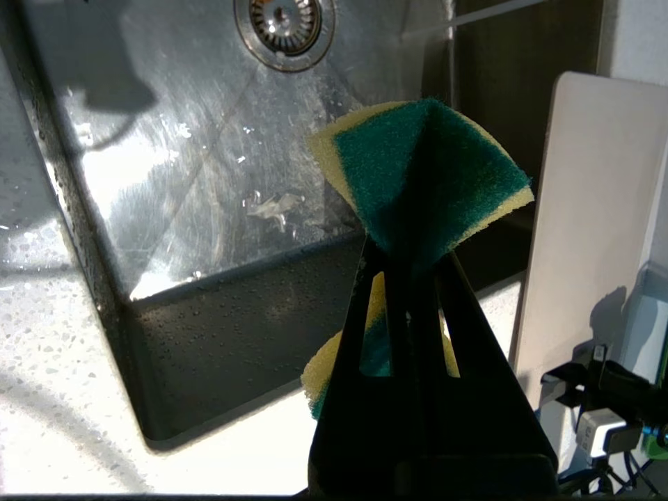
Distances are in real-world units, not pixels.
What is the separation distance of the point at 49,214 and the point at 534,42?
51.4 centimetres

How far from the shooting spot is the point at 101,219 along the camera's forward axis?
1.438 ft

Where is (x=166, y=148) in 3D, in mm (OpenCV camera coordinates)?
(-166, -102, 464)

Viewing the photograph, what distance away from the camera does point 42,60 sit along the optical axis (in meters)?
0.407

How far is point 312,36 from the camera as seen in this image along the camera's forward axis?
0.525 m

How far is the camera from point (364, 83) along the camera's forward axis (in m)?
0.569

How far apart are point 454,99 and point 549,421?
1.573ft

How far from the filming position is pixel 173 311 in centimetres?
46.6

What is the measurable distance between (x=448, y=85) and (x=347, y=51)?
15.9 centimetres

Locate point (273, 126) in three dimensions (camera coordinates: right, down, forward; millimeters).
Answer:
(-67, -141, 520)

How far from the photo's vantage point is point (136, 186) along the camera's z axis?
0.452 metres

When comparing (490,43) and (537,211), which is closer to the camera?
(537,211)

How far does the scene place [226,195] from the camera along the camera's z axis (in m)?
0.502

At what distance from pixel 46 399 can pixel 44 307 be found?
0.053 m

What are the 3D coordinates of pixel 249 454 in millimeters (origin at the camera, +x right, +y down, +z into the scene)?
(-62, 151, 336)

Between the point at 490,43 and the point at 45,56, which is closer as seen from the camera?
the point at 45,56

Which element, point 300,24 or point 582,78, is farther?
point 300,24

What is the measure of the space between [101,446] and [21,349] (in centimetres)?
7.7

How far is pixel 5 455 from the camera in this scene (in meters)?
0.249

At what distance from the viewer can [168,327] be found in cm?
44.1

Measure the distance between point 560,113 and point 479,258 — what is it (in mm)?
174
